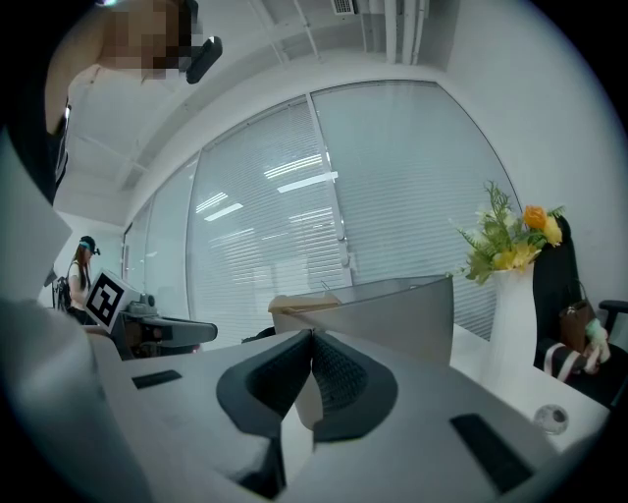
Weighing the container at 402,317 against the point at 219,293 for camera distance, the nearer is the container at 402,317.
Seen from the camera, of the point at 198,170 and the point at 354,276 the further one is the point at 198,170.
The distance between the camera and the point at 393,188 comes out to 59.5 centimetres.
